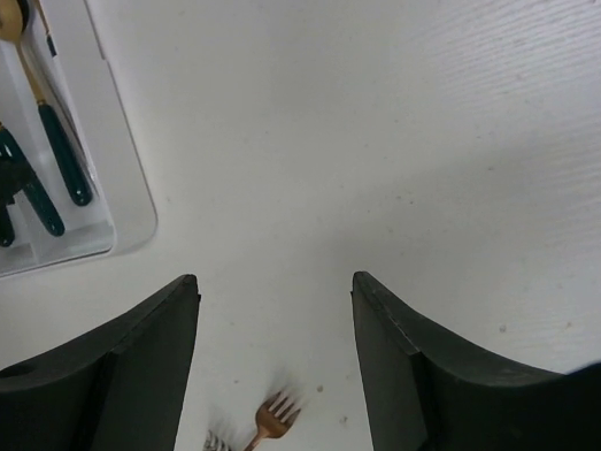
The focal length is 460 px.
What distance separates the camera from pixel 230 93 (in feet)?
0.958

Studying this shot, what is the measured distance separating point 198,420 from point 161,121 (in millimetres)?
243

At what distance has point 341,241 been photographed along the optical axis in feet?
0.932

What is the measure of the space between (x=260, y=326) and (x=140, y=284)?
0.363 feet

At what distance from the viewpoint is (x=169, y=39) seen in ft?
0.987

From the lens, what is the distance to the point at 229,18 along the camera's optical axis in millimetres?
280

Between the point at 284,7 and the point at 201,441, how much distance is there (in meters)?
0.338

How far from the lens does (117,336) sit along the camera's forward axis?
92 millimetres

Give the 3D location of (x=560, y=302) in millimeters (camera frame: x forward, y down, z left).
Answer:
(242, 40, -137)

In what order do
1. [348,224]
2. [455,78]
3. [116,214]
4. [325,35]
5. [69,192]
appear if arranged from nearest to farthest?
[455,78] → [325,35] → [348,224] → [116,214] → [69,192]

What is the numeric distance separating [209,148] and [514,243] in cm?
19.7

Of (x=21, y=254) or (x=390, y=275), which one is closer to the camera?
(x=390, y=275)

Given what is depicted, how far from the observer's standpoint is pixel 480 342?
10.38 inches

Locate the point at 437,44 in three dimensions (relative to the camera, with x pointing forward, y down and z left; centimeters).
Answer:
(23.6, -9.4, -7.1)

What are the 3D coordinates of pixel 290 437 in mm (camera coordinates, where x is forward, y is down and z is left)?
(339, 159, 8)

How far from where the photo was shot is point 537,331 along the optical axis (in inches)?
9.83

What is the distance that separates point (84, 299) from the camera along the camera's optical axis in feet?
1.306

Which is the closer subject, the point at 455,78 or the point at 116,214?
the point at 455,78

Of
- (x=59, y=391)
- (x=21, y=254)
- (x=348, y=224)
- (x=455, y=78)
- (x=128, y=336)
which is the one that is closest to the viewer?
(x=59, y=391)

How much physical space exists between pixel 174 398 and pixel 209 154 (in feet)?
0.707

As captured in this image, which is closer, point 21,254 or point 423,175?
point 423,175

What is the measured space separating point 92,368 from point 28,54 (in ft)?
1.183

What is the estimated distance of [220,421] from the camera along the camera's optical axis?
1.198 feet
